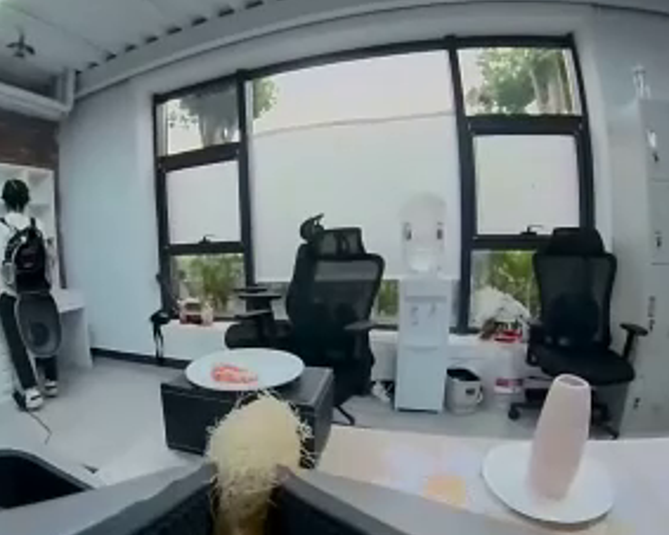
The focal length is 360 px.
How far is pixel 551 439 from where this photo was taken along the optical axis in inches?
13.90

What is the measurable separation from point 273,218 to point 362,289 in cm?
135.8

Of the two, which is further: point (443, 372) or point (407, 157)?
point (407, 157)

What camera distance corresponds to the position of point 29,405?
5.792 feet

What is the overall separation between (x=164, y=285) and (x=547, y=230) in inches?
124.48

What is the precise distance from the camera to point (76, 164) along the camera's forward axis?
287.2 centimetres

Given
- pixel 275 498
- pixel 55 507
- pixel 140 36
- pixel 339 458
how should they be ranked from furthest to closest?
pixel 140 36 > pixel 339 458 > pixel 275 498 > pixel 55 507

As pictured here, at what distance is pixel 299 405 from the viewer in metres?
0.37

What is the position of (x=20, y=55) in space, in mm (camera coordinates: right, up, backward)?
(-2071, 1563, -1686)

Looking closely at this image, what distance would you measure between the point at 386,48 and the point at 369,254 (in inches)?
70.90

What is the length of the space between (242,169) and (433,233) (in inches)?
65.19

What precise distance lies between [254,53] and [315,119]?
2.367 feet

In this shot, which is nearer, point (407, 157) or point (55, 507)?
point (55, 507)

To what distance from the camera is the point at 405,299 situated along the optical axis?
2153 mm

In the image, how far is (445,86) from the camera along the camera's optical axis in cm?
257.5

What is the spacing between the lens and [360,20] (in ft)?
7.81

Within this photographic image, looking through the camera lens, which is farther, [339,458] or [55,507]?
[339,458]

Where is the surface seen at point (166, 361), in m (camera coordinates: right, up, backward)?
(-1.463, -0.830, -2.844)

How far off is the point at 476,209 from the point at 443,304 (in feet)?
2.85

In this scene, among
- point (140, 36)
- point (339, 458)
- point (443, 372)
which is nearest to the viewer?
point (339, 458)

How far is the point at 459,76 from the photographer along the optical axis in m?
2.53

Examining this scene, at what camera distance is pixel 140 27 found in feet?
7.63

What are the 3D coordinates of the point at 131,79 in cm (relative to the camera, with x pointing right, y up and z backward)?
(-178.0, 179.3, -275.2)
